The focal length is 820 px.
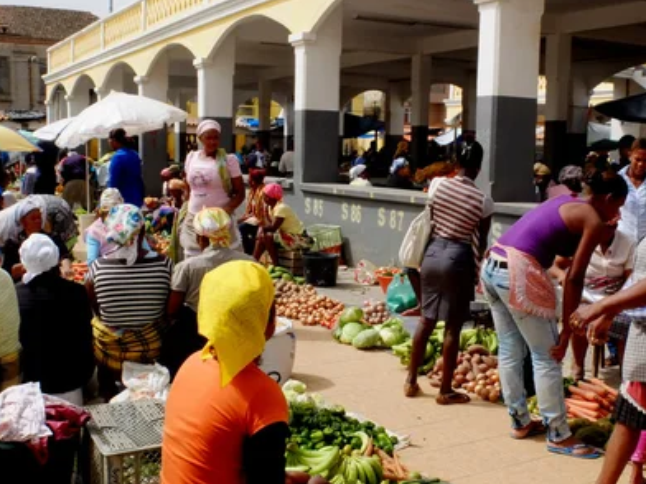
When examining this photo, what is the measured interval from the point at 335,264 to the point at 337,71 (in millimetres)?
3503

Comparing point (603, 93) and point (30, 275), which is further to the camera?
point (603, 93)

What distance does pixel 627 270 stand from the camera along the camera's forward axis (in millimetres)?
6086

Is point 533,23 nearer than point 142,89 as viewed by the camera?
Yes

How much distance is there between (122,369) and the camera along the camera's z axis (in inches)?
206

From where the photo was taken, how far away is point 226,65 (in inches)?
604

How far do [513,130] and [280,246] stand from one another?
351cm

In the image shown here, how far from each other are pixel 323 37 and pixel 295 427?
8437mm

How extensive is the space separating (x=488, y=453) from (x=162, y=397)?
1992 mm

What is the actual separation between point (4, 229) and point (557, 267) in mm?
4868

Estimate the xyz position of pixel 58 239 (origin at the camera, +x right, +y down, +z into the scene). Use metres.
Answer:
(-2.52, -0.02, 7.80)

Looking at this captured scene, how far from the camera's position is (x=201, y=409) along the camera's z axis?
2.66m

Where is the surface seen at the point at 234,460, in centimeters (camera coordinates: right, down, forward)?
(-29, 71, 265)

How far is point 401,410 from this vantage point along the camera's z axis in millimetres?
5717

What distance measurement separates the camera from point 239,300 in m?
2.64

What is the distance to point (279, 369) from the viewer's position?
5943 mm

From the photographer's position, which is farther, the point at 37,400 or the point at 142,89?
the point at 142,89

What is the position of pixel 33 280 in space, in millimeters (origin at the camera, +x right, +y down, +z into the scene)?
(-1734, 233, 4902)

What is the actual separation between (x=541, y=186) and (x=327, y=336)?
359 centimetres

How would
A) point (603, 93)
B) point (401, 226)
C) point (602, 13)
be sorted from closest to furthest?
1. point (401, 226)
2. point (602, 13)
3. point (603, 93)

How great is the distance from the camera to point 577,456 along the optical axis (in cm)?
486

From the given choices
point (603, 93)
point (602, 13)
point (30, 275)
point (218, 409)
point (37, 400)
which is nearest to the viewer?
point (218, 409)

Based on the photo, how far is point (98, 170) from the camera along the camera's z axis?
51.3 feet
